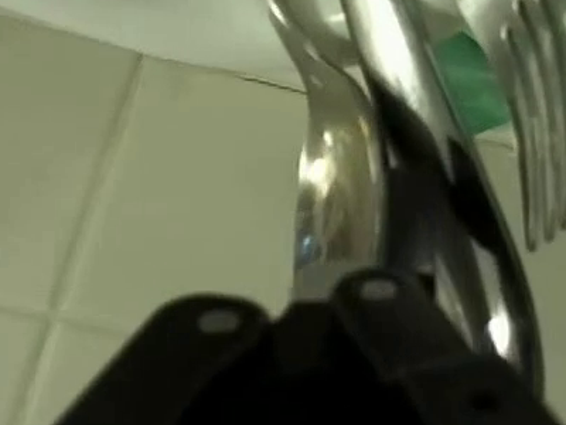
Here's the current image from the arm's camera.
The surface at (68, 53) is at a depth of 40.6 centimetres.
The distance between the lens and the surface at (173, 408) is 10.6 centimetres.
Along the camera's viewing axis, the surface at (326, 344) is 12.4 centimetres out.
